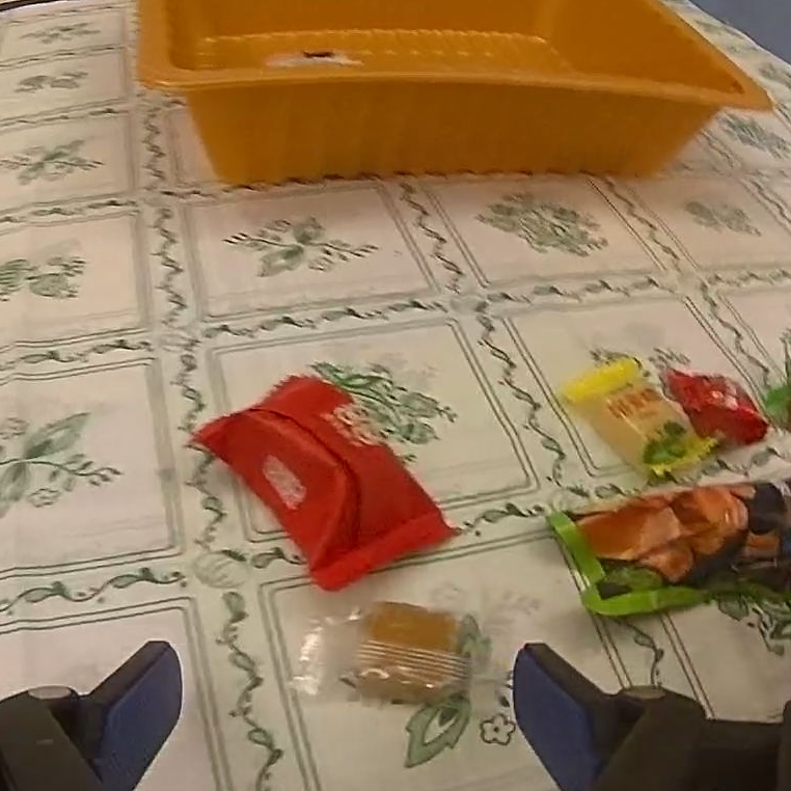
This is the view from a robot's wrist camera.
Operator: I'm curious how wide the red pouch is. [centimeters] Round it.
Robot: About 3 cm, judging by the image.
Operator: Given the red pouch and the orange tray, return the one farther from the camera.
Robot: That's the orange tray.
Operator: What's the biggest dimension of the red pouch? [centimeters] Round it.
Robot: That's around 5 cm.
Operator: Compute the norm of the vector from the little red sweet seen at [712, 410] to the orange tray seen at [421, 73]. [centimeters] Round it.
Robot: ~15 cm
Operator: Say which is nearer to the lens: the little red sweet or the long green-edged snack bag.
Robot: The long green-edged snack bag is in front.
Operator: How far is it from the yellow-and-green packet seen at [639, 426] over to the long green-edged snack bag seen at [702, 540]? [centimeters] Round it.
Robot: Around 5 cm.
